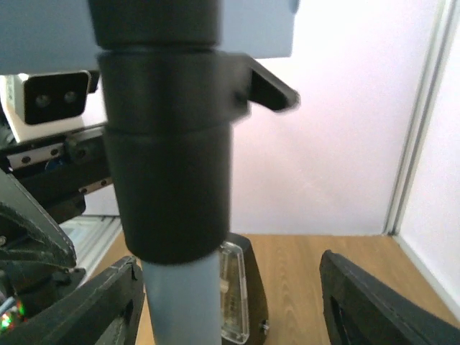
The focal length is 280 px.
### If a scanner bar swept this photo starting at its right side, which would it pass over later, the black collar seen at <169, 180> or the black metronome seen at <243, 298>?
The black collar.

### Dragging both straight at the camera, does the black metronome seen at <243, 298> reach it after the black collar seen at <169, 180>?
Yes.

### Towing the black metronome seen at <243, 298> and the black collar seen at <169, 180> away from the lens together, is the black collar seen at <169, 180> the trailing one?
Yes.

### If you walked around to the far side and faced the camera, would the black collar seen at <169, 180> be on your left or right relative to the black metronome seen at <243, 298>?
Right.

